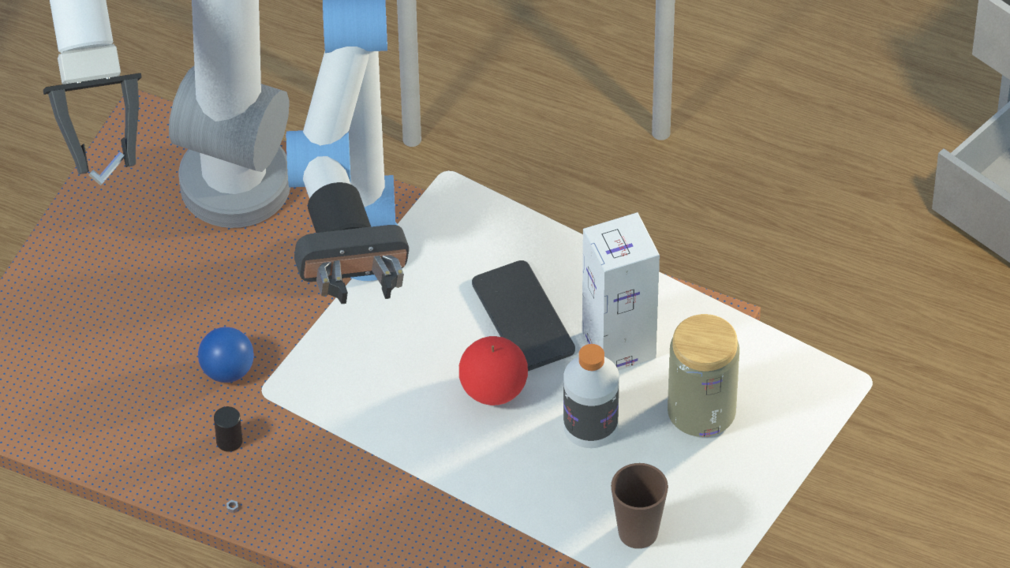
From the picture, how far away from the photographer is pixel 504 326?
508.8 cm

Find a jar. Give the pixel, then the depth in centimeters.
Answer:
[703,375], 489.2 centimeters

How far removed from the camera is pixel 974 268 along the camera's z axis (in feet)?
20.511

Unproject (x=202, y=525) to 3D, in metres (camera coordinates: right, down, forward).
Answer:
(-0.354, 0.282, 4.922)

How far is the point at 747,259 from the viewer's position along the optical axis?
20.559ft

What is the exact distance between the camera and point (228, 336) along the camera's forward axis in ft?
16.434

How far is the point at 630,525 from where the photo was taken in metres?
4.851

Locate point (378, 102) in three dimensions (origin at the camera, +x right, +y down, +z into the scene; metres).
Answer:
(-0.149, -0.213, 4.951)

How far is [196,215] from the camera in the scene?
5199 millimetres

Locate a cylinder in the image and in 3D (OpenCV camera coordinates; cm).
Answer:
[228,428], at (-32.5, 17.0, 494.9)

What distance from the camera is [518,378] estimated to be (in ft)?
16.346

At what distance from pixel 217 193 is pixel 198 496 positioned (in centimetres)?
43.2

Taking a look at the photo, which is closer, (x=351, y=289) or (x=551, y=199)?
(x=351, y=289)

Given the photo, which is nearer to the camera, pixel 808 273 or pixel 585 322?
pixel 585 322

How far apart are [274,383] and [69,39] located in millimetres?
534

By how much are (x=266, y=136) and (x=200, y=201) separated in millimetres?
136

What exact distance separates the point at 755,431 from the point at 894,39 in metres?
1.659

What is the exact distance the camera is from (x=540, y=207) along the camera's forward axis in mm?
6330

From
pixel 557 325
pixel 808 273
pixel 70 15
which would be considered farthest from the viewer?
pixel 808 273
